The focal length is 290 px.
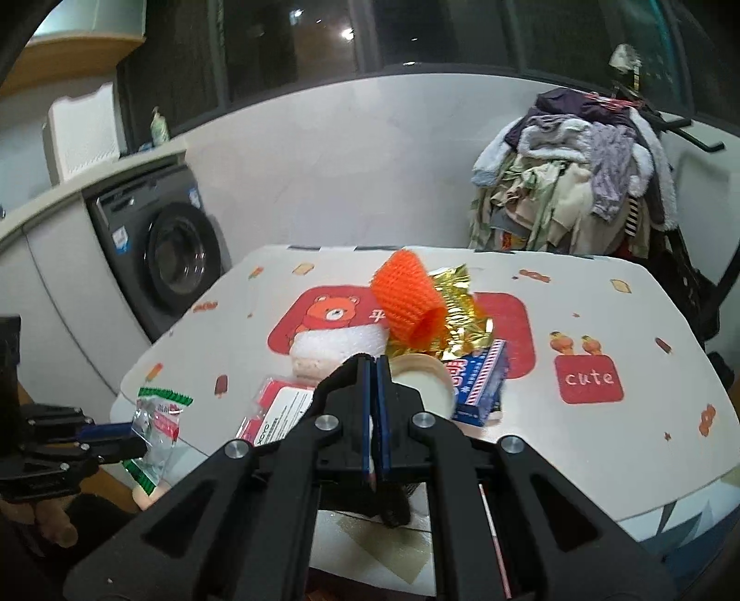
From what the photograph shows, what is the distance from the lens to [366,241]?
1303 millimetres

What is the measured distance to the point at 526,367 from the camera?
0.981ft

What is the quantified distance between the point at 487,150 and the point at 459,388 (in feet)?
3.413

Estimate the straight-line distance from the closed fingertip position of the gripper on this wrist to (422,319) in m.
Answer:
0.140

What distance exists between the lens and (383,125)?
1.016 meters

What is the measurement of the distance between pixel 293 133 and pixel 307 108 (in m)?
0.127

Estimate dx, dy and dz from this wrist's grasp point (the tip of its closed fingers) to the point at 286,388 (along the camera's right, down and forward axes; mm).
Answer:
(-100, 72, 182)

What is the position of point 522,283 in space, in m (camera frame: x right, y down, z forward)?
(0.262, -0.022, 0.442)

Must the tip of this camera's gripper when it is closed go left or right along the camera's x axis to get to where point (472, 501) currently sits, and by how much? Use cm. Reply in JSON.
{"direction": "right", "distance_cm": 2.2}

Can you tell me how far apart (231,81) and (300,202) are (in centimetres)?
80.0

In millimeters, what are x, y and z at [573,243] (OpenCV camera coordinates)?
(558, -143, 628)

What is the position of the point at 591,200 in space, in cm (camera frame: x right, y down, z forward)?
(59.2, -25.5, 55.9)

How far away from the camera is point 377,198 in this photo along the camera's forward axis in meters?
1.191

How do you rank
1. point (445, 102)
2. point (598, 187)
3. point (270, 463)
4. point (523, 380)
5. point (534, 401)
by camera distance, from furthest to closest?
point (445, 102) > point (598, 187) > point (523, 380) > point (534, 401) > point (270, 463)

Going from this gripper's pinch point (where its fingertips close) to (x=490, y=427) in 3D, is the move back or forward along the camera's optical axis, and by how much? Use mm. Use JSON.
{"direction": "forward", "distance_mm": 118}

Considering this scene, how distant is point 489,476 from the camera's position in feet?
0.212

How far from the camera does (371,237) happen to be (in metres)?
1.290

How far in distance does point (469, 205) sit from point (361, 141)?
1.778ft

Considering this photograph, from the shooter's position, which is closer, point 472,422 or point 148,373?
point 472,422

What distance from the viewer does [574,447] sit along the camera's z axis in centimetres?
19.7

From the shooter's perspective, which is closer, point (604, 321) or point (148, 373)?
point (604, 321)

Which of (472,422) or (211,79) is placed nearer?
(472,422)

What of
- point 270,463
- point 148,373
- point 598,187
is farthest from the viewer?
point 598,187

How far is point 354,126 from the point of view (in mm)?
1019

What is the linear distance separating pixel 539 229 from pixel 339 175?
32.45 inches

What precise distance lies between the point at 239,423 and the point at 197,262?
1.104m

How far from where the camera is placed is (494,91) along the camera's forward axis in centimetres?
88.3
